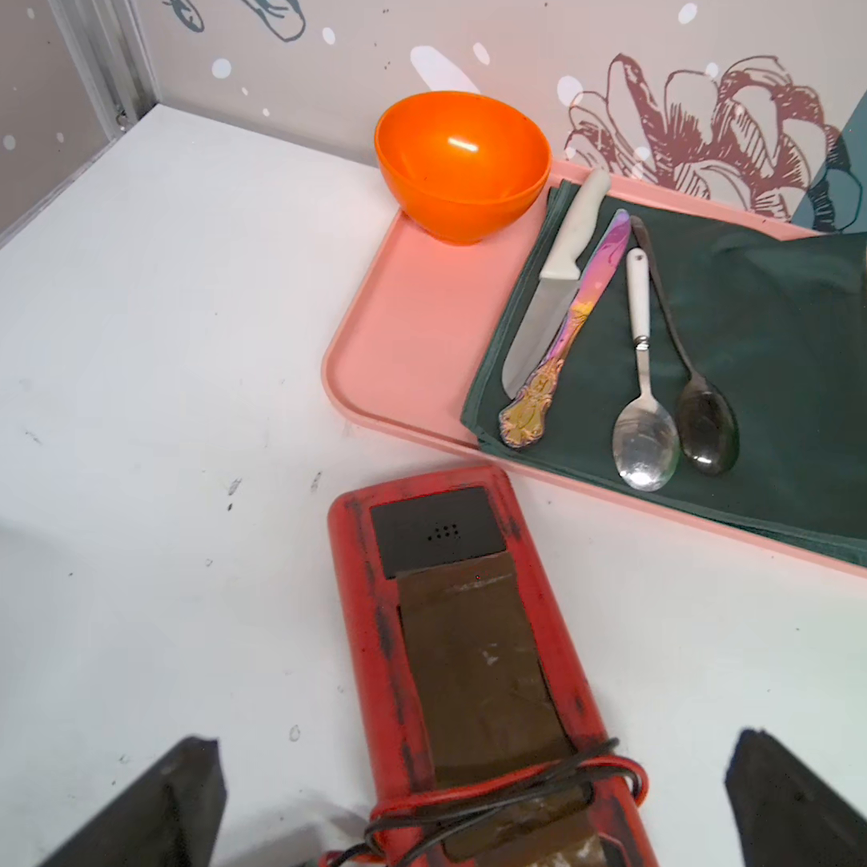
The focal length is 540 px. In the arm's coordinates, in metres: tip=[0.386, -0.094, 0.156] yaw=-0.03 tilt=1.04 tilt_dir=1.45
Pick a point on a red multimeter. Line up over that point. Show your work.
Red multimeter: at (467, 648)
Going straight down, the gripper lands at: (435, 785)
Gap right in the image ≈ 0.011 m
Gap up in the image ≈ 0.042 m
Image right, in the arm's axes = (cos(yaw), sin(yaw)) = (cos(-0.03), sin(-0.03)) = (1.000, -0.030)
Image up, in the arm's axes = (-sin(yaw), cos(yaw)) = (0.030, 1.000)
Move = gap right × image right + gap up × image up = 0.011 × (1.000, -0.030) + 0.042 × (0.030, 1.000) = (0.012, 0.042) m
New position = tip + move = (0.386, -0.094) + (0.012, 0.042) = (0.398, -0.052) m
Distance to move = √(0.012² + 0.042²) = 0.044 m
Lined up already (within 0.02 m)? 0.044 ≥ 0.02, so no
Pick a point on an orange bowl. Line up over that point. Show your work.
Orange bowl: at (459, 166)
Going straight down, the gripper lands at: (435, 785)
Gap right in the image ≈ 0.005 m
Gap up in the image ≈ 0.349 m
Image right, in the arm's axes = (cos(yaw), sin(yaw)) = (cos(-0.03), sin(-0.03)) = (1.000, -0.030)
Image up, in the arm's axes = (-sin(yaw), cos(yaw)) = (0.030, 1.000)
Move = gap right × image right + gap up × image up = 0.005 × (1.000, -0.030) + 0.349 × (0.030, 1.000) = (0.015, 0.349) m
New position = tip + move = (0.386, -0.094) + (0.015, 0.349) = (0.401, 0.255) m
Distance to move = √(0.015² + 0.349²) = 0.349 m
Lined up already (within 0.02 m)? 0.349 ≥ 0.02, so no
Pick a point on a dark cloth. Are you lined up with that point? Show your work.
Dark cloth: at (797, 356)
Going straight down, the gripper lands at: (435, 785)
Gap right in the image ≈ 0.228 m
Gap up in the image ≈ 0.226 m
Image right, in the arm's axes = (cos(yaw), sin(yaw)) = (cos(-0.03), sin(-0.03)) = (1.000, -0.030)
Image up, in the arm's axes = (-sin(yaw), cos(yaw)) = (0.030, 1.000)
Move = gap right × image right + gap up × image up = 0.228 × (1.000, -0.030) + 0.226 × (0.030, 1.000) = (0.235, 0.219) m
New position = tip + move = (0.386, -0.094) + (0.235, 0.219) = (0.621, 0.125) m
Distance to move = √(0.235² + 0.219²) = 0.321 m
Lined up (within 0.02 m)? 0.321 ≥ 0.02, so no
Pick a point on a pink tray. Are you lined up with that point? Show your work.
Pink tray: at (408, 341)
Going straight down, the gripper lands at: (435, 785)
Gap right in the image ≈ -0.022 m
Gap up in the image ≈ 0.221 m
Image right, in the arm's axes = (cos(yaw), sin(yaw)) = (cos(-0.03), sin(-0.03)) = (1.000, -0.030)
Image up, in the arm's axes = (-sin(yaw), cos(yaw)) = (0.030, 1.000)
Move = gap right × image right + gap up × image up = -0.022 × (1.000, -0.030) + 0.221 × (0.030, 1.000) = (-0.015, 0.222) m
New position = tip + move = (0.386, -0.094) + (-0.015, 0.222) = (0.371, 0.128) m
Distance to move = √((-0.015)² + 0.222²) = 0.223 m
Lined up (within 0.02 m)? 0.223 ≥ 0.02, so no
